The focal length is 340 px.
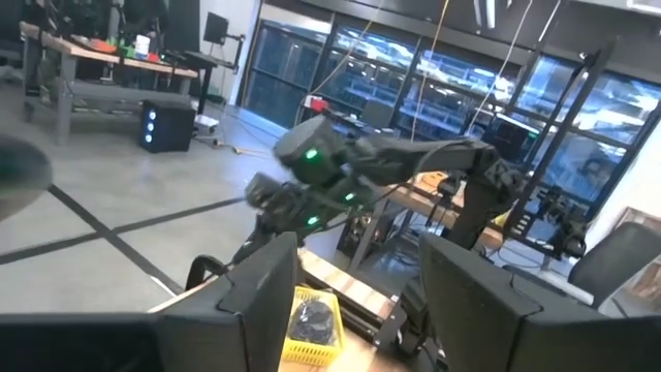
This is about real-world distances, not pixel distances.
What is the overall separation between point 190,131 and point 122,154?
703mm

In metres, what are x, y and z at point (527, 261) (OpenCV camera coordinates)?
(1.216, 0.452, 2.076)

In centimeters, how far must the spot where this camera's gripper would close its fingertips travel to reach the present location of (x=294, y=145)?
30.5

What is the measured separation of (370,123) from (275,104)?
1.549 m

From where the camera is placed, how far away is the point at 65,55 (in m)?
2.670

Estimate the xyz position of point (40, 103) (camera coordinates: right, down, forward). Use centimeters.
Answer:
(-264.4, -77.6, 299.9)

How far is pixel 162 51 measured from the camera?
10.116 feet

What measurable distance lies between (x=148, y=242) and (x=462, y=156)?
2103 millimetres

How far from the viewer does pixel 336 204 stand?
44.1 centimetres

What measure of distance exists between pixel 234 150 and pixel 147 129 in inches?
43.63

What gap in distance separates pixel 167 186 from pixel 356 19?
323.4 centimetres

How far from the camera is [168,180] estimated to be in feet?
9.586

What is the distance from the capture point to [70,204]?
2.170 m

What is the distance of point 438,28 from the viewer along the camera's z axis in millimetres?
4037

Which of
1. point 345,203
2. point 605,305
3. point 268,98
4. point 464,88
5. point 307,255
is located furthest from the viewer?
point 268,98

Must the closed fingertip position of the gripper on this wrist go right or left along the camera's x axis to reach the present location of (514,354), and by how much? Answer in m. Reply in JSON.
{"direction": "right", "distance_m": 0.023}

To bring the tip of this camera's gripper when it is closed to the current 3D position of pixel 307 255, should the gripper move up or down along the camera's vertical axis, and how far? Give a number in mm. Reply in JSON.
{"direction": "down", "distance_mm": 161}

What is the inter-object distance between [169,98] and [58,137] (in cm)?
104.1

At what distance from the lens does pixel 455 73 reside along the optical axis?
160.00 inches

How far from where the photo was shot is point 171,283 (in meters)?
1.830

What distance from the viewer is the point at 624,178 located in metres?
3.449

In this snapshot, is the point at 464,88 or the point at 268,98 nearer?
the point at 464,88

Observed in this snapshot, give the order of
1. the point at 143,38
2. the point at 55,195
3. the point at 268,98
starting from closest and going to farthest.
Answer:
the point at 55,195 → the point at 143,38 → the point at 268,98

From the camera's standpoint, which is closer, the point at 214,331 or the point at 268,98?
the point at 214,331

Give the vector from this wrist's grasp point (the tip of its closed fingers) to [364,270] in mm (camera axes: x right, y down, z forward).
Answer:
(211, 548, 2245)

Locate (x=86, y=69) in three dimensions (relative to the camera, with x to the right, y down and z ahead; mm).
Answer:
(-2165, -1052, 2908)

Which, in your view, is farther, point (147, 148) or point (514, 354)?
point (147, 148)
